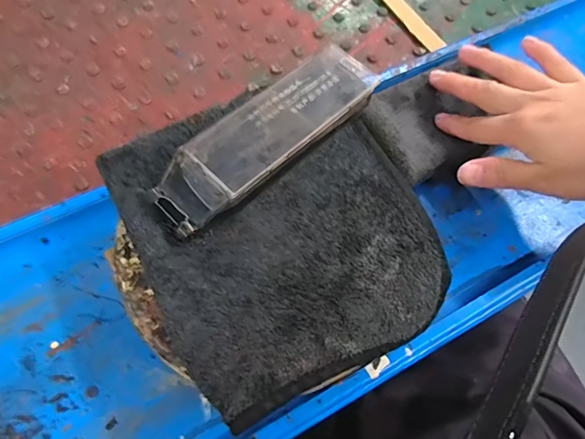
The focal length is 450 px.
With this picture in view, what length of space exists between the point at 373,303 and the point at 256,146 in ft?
0.344

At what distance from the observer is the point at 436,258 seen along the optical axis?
0.797 ft

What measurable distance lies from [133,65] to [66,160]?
0.358 feet

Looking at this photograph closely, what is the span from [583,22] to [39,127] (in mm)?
511

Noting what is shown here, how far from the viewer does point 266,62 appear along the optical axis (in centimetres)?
41.1

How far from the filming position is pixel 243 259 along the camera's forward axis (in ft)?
0.769

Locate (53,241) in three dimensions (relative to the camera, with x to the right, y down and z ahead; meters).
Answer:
(-0.164, 0.015, 0.306)

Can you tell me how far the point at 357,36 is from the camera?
0.431 m

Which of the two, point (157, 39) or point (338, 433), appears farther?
point (338, 433)

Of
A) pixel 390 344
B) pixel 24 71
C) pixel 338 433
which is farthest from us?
pixel 338 433

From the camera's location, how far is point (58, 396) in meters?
0.264

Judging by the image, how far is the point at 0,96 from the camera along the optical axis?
15.02 inches

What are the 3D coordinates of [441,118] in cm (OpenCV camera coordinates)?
(11.5, -7.7, 34.3)

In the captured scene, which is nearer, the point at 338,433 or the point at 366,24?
the point at 366,24

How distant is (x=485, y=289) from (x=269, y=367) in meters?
0.176

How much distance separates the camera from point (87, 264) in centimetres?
30.0

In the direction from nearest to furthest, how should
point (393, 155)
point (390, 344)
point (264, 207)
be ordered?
point (390, 344) → point (264, 207) → point (393, 155)

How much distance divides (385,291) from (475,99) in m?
0.169

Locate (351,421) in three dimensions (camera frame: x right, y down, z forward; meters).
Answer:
(0.070, 0.239, 0.528)

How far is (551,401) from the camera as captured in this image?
1.554ft

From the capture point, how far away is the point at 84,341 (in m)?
0.278

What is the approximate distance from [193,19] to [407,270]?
13.08 inches

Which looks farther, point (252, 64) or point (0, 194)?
point (252, 64)
